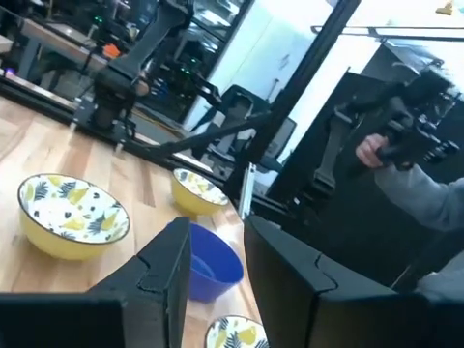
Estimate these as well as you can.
**Is the blue bowl at pixel column 216, row 260 still farther away than 50 cm along the line the tool tip is pointing?**
nope

**In this picture, the patterned bowl at pixel column 74, row 220 is left of the gripper or right?**
left

